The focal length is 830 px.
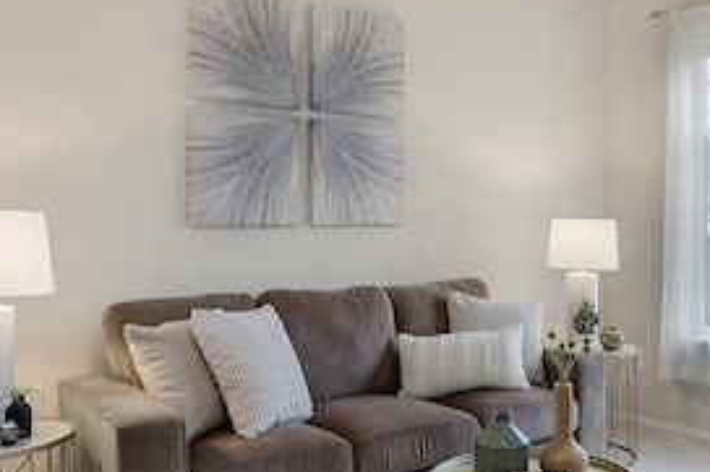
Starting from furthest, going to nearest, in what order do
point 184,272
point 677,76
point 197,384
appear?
point 677,76 > point 184,272 > point 197,384

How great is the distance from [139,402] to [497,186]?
2.40 metres

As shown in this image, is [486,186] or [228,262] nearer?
[228,262]

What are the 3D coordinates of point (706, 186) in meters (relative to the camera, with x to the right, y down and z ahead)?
(1.90, -0.27, 4.21)

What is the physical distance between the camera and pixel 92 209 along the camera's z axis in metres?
3.45

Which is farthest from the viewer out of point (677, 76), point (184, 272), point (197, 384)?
point (677, 76)

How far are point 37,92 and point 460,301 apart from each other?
1906mm

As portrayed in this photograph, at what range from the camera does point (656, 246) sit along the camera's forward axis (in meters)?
4.62

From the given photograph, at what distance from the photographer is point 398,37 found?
412cm

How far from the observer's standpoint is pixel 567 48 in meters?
4.81

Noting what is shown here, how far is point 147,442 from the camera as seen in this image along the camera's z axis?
2.58 meters

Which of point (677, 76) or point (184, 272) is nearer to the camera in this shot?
point (184, 272)

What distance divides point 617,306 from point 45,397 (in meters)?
3.10

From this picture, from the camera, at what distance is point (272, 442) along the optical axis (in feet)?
9.31

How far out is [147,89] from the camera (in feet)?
11.7

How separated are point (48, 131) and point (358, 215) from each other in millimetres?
1344

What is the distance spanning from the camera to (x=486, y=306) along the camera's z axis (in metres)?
3.80

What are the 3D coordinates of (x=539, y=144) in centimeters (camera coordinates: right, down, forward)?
(108, -53, 469)

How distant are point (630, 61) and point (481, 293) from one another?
1.80 m

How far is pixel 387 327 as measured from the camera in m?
3.70

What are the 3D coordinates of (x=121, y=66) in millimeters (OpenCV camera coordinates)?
(-881, -669, 3499)

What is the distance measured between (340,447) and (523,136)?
7.80ft

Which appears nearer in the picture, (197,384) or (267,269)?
(197,384)
